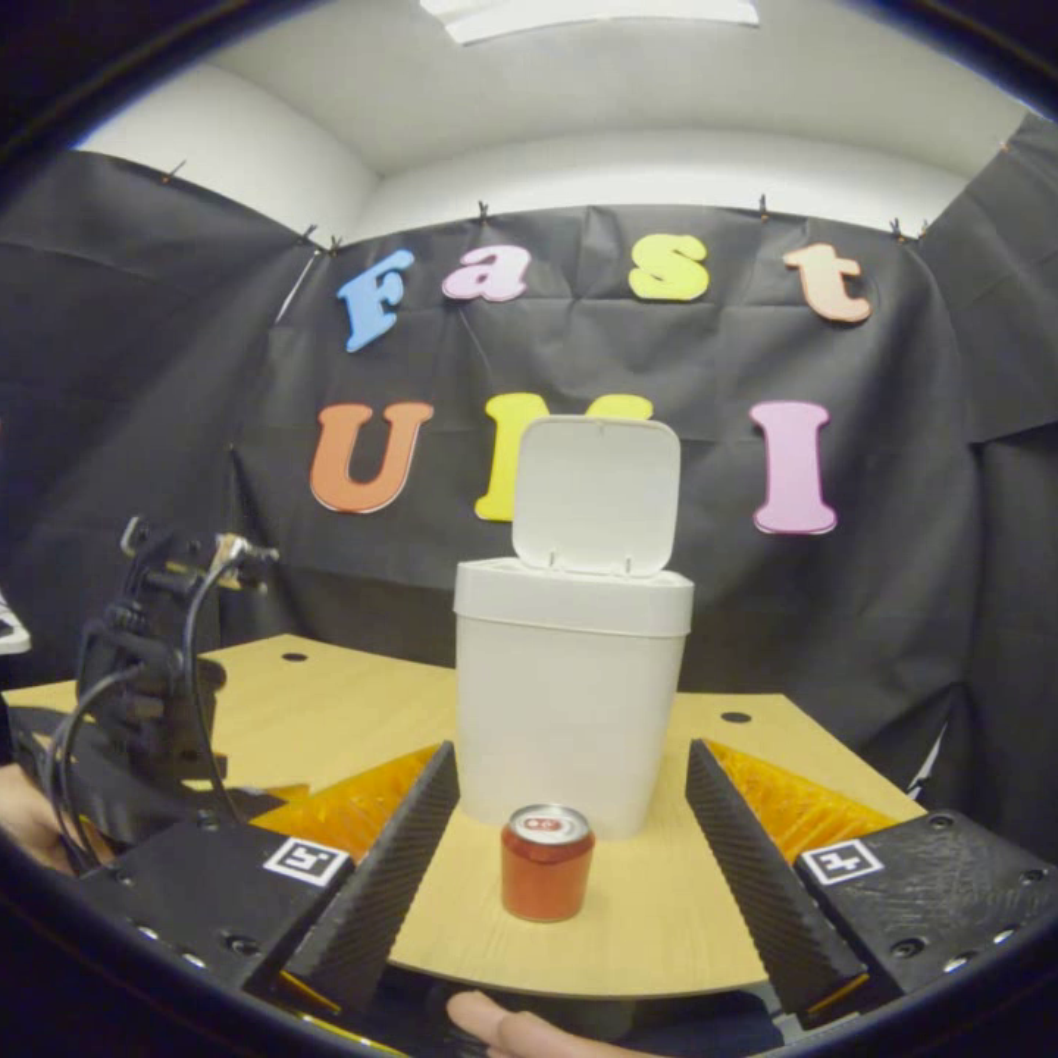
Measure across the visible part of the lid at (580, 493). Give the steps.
Actual span: about 19.2 cm
Edge pixels: (514, 489), (677, 501)
Apparent span = sqrt((677 - 514)^2 + (501 - 489)^2) = 163 px
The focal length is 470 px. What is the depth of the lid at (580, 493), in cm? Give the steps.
Distance from the camera = focal length * actual span / apparent span = 470 * 19.2 / 163 = 55.4 cm
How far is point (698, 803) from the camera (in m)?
0.128
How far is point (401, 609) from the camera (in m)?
0.958
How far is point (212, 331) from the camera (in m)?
0.835
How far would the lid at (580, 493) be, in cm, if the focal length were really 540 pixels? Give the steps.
Distance from the camera = focal length * actual span / apparent span = 540 * 19.2 / 163 = 63.6 cm
